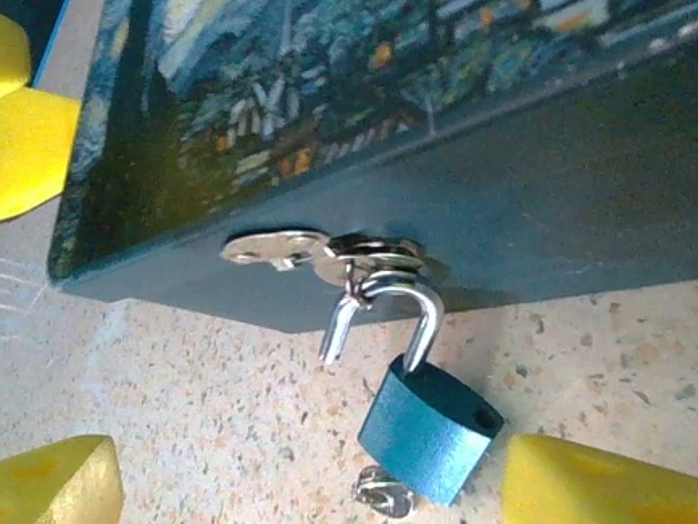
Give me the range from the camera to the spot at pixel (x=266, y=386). Roughly 0.201 m.
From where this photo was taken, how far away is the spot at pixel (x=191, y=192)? About 0.107 m.
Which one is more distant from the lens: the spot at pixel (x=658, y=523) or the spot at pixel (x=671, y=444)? The spot at pixel (x=671, y=444) lies farther out.
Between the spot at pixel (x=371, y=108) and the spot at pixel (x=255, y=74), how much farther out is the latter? It's 0.024 m farther away.
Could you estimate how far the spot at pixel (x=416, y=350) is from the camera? Somewhere near 0.128 m.
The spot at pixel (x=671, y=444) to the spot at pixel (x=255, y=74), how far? My estimate is 0.095 m.
